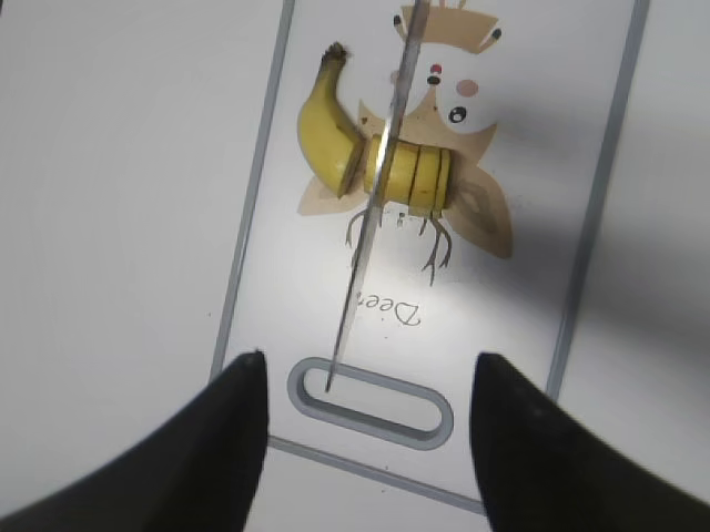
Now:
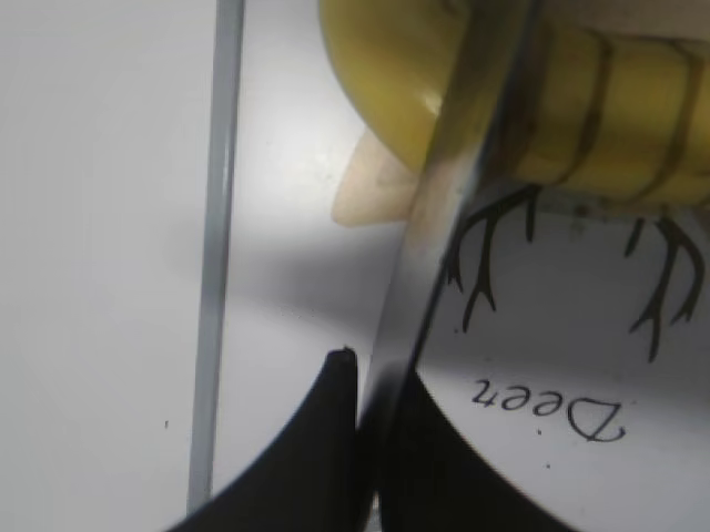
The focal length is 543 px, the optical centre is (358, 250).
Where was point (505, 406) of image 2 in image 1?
[367, 305]
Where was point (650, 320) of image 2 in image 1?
[430, 266]
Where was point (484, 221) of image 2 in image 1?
[362, 216]
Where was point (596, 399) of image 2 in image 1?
[407, 303]
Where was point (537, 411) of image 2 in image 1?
[381, 308]
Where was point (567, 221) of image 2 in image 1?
[395, 218]
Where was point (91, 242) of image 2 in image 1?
[191, 217]
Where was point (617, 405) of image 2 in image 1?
[417, 306]
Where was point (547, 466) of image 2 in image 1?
[385, 337]
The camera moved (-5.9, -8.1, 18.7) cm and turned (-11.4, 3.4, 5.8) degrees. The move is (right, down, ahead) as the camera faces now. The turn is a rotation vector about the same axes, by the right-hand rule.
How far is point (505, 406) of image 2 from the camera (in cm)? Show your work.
Same point in image 1: (367, 305)
Lens distortion: small
Without the rotation = (367, 305) rotated by (11.4, -3.4, -5.8) degrees = (335, 197)
Shift in y = 197 − 406 = -209 px
Pixels from centre = 197 − 250 = -53 px
Depth = (focal length × move down − pixels from centre × move ahead) ÷ shift = (543 × (-8.1) − (-53) × 18.7) ÷ (-209) = (-4398.3 − (-991.1)) ÷ (-209) = -3407.2 ÷ (-209) = 16.3 cm
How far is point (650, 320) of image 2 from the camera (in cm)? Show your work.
Same point in image 1: (430, 266)
Lens distortion: small
Without the rotation = (430, 266) rotated by (11.4, -3.4, -5.8) degrees = (394, 152)
Shift in x = 394 − 650 = -256 px
Pixels from centre = 394 − 358 = 36 px
Depth = (focal length × move right − pixels from centre × move ahead) ÷ shift = (543 × (-5.9) − 36 × 18.7) ÷ (-256) = (-3203.7 − 673.2) ÷ (-256) = -3876.9 ÷ (-256) = 15.1 cm
